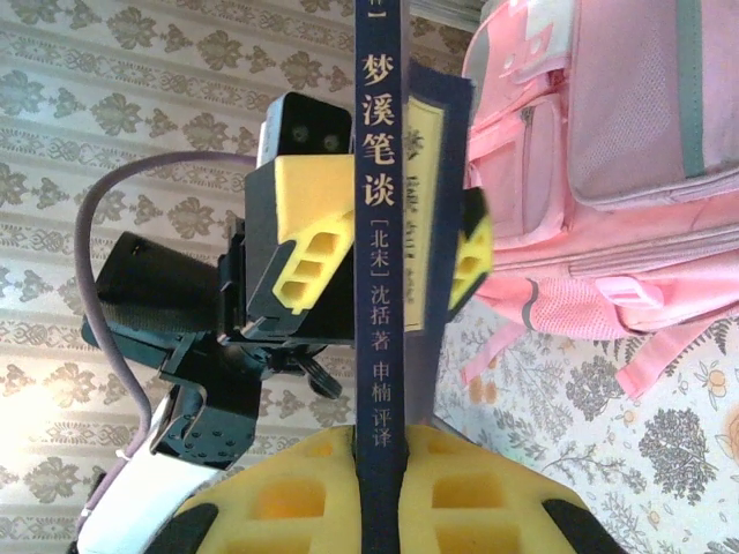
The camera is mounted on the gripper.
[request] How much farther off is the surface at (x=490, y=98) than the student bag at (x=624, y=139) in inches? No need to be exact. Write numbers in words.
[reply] seven inches
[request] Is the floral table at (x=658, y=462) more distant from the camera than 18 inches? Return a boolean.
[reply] false
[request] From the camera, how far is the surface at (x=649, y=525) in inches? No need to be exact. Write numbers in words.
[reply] thirteen inches
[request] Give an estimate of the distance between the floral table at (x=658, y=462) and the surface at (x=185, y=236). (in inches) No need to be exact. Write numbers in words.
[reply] twenty-seven inches
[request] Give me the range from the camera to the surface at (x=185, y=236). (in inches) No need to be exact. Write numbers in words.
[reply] twenty-eight inches
